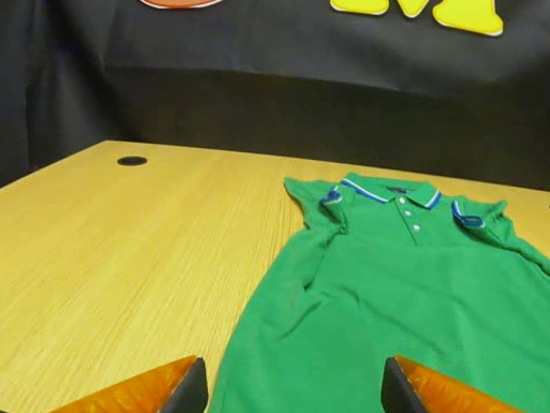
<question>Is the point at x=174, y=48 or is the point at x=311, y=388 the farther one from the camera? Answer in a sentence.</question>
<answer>I think the point at x=174, y=48.</answer>
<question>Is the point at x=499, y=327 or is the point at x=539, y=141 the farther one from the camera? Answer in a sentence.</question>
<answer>I think the point at x=539, y=141.</answer>
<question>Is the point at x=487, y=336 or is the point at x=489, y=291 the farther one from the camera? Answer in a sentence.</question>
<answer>I think the point at x=489, y=291.</answer>
